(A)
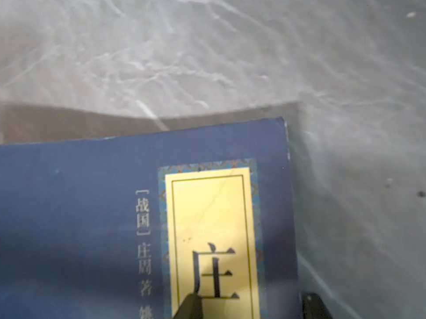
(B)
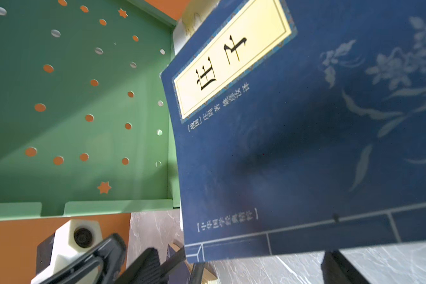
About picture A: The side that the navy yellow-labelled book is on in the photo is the left.
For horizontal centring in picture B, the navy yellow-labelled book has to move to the left.
